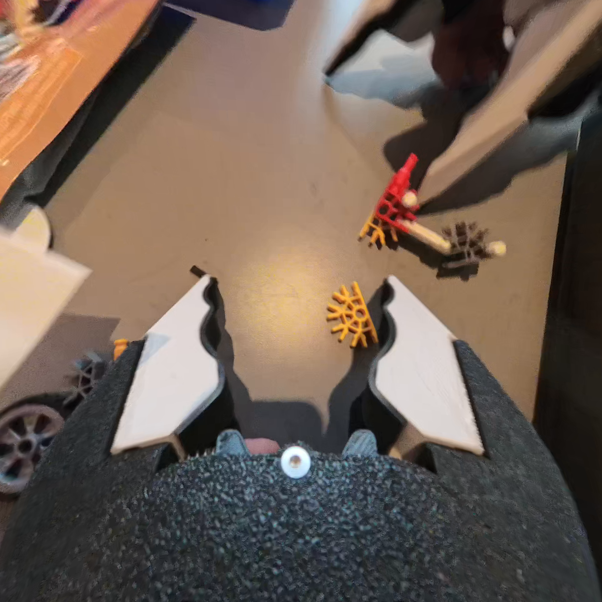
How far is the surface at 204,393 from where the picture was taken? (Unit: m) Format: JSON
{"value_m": 0.069}
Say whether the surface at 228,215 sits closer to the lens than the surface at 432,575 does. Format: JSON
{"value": false}
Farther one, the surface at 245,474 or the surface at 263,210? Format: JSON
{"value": "surface at 263,210"}
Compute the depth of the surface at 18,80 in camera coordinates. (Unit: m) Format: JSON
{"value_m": 0.149}
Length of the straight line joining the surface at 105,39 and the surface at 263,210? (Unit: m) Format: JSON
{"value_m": 0.143}
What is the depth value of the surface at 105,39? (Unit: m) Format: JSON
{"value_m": 0.158}
